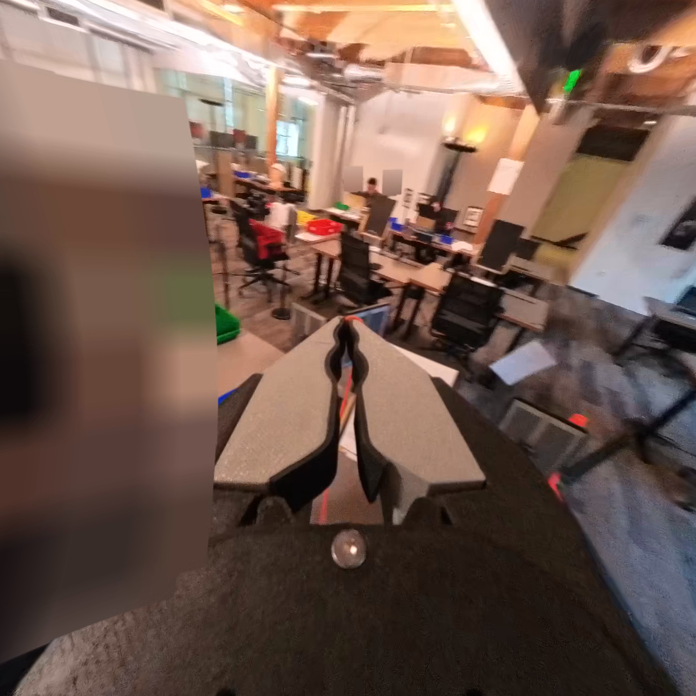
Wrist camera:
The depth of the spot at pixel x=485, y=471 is 6.7 cm.
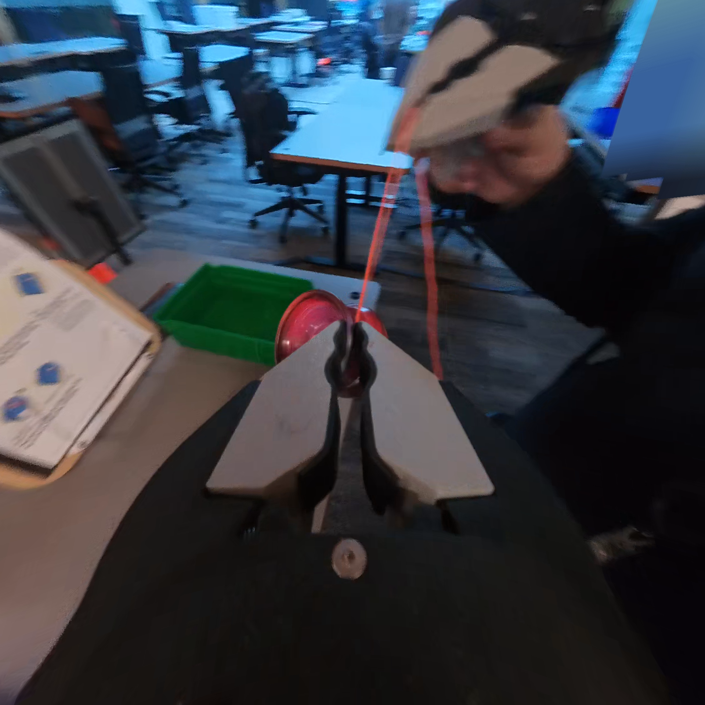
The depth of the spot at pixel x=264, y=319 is 76.6 cm.
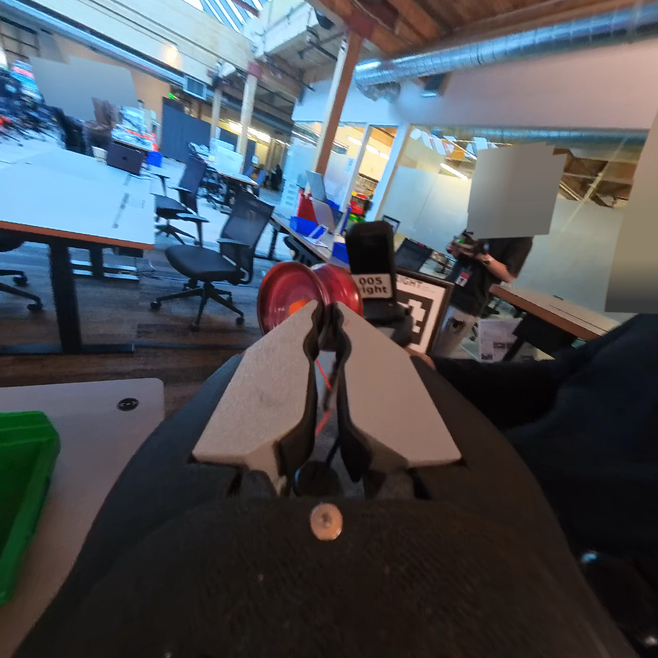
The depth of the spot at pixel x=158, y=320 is 204.9 cm.
